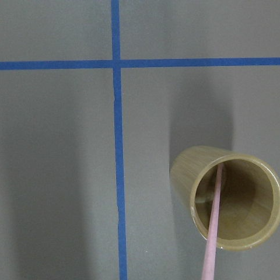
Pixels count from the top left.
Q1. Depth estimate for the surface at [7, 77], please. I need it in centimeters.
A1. 33.5 centimeters

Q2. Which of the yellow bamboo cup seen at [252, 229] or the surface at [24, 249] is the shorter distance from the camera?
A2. the yellow bamboo cup seen at [252, 229]

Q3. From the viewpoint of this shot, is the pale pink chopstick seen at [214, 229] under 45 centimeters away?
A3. yep

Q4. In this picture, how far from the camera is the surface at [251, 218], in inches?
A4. 9.9 inches

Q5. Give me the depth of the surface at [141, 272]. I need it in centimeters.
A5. 35.2 centimeters

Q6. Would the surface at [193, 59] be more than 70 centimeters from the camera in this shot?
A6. nope

